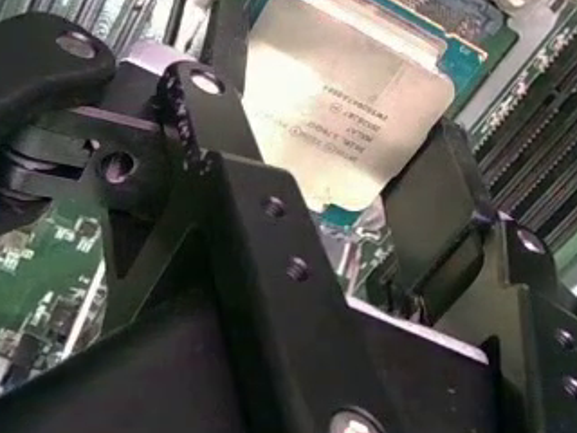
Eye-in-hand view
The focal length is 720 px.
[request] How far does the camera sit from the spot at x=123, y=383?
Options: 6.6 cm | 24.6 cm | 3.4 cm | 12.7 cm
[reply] 6.6 cm
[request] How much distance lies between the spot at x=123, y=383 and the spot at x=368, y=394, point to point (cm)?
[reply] 2.3 cm
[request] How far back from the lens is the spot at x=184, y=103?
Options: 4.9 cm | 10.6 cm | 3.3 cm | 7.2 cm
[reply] 10.6 cm
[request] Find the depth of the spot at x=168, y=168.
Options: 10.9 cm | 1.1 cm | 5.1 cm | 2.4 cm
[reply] 10.9 cm
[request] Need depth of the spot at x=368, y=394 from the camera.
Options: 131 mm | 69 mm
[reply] 69 mm
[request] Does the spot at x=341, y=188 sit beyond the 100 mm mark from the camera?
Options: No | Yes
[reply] Yes
